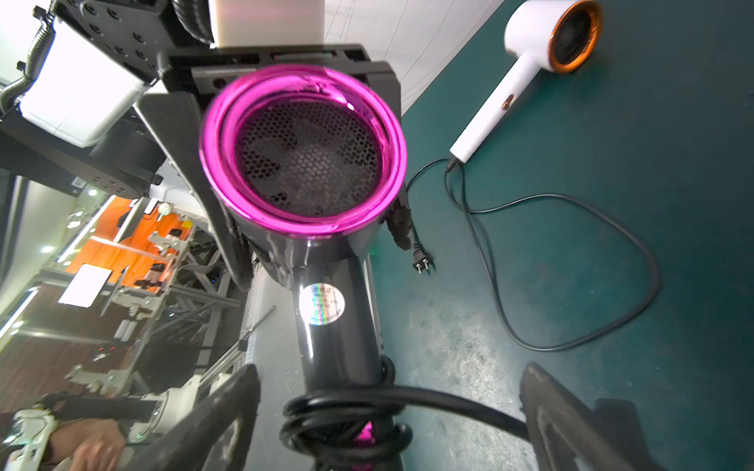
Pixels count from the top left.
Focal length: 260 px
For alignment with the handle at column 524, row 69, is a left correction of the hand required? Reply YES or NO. NO
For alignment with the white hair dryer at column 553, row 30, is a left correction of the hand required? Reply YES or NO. NO
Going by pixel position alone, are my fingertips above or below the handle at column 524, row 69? Below
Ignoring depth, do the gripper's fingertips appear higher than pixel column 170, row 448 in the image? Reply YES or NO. YES
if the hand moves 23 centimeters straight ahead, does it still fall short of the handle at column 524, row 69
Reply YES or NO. YES
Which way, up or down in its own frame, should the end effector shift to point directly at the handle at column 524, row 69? Up
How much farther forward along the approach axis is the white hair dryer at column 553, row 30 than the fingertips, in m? Roughly 0.347 meters
